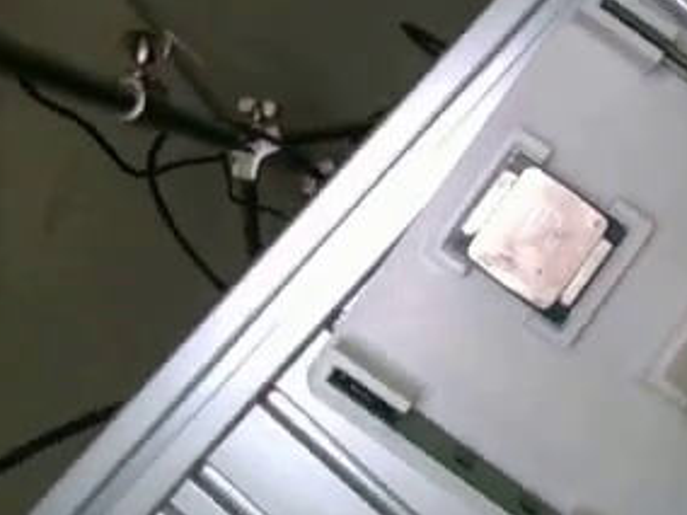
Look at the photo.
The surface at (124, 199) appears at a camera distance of 1.290 metres.
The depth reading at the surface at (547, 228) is 0.342 metres.
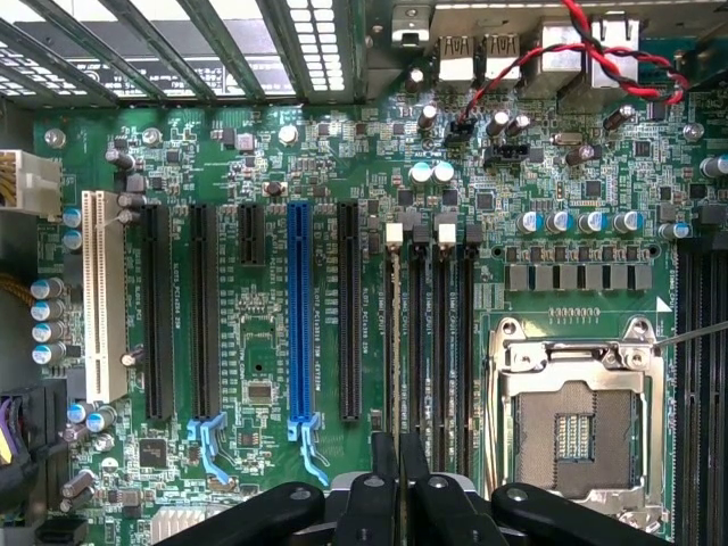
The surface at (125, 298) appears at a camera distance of 0.192 metres.
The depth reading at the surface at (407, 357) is 0.192 metres.
